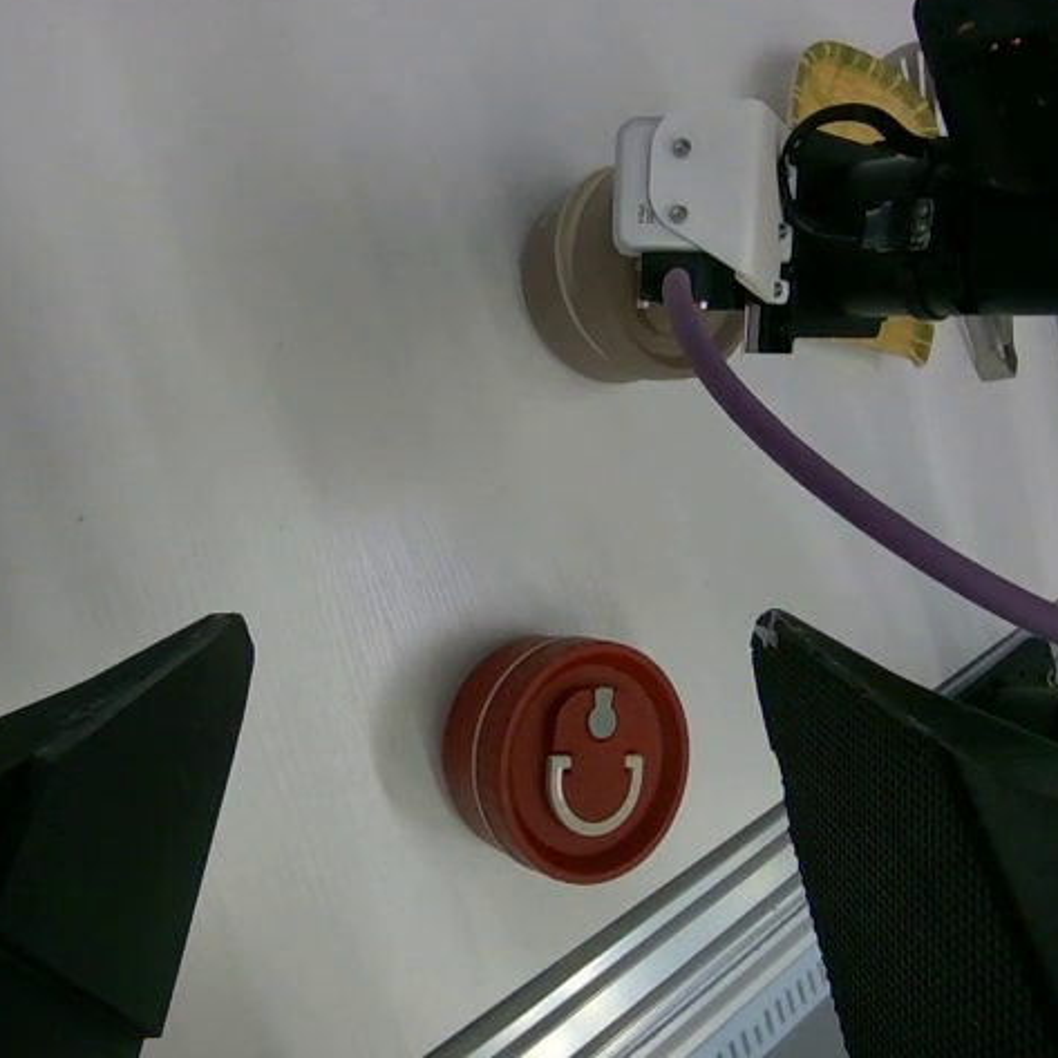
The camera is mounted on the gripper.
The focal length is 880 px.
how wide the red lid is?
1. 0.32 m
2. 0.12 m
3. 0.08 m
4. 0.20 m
2

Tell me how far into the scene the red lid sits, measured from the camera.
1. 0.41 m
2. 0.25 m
1

